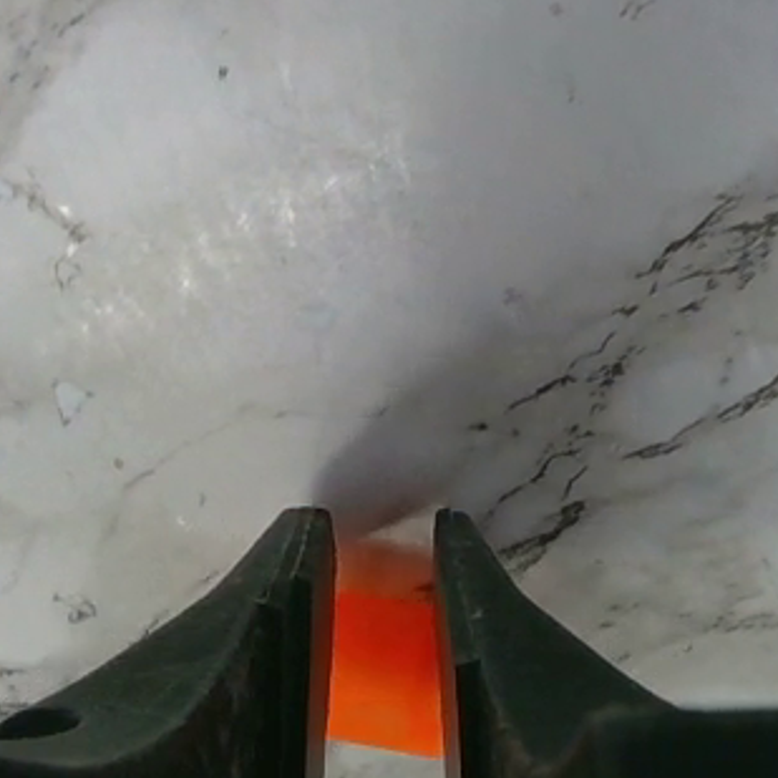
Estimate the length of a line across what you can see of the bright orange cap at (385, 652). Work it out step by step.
True span ≈ 3.3 cm
Opposite edges: (385, 545), (385, 749)
Span in the image = 749 - 545 = 204 px
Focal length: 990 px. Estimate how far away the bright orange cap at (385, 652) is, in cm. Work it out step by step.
Depth = focal length × true span / span in the image = 990 × 3.3 / 204 = 16.0 cm
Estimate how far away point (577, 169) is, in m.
0.126
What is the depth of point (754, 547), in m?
0.143
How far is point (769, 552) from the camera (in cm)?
14.3
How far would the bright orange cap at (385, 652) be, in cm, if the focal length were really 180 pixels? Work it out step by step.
Depth = focal length × true span / span in the image = 180 × 3.3 / 204 = 2.9 cm
